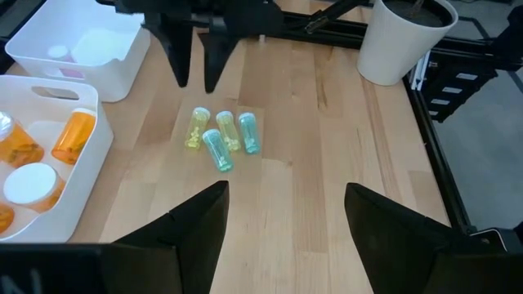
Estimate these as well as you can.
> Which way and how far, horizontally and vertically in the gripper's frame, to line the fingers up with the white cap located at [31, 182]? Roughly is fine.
Left 0.25 metres; down 0.07 metres
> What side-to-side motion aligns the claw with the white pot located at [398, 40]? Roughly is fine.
Right 0.21 metres
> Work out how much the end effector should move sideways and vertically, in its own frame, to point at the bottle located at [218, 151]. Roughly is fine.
Left 0.08 metres; down 0.08 metres
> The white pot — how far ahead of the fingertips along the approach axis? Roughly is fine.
Approximately 0.38 metres
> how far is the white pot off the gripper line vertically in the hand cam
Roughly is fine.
Up 0.08 metres
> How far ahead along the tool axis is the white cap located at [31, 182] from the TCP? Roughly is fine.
Approximately 0.15 metres
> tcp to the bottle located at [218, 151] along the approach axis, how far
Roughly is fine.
Approximately 0.26 metres
